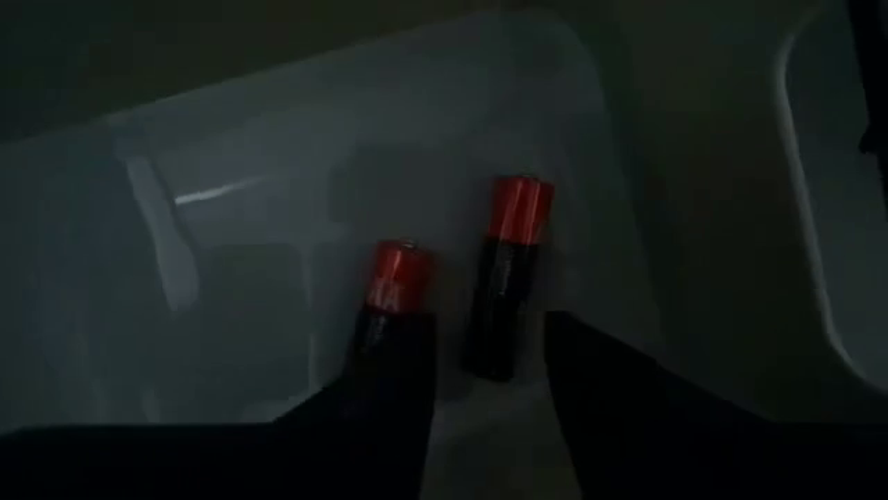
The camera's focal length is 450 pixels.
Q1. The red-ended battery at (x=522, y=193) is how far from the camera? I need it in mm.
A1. about 106 millimeters

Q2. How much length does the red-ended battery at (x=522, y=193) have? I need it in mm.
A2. about 49 millimeters

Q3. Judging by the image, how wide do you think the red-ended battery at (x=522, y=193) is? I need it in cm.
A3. about 1.3 centimeters

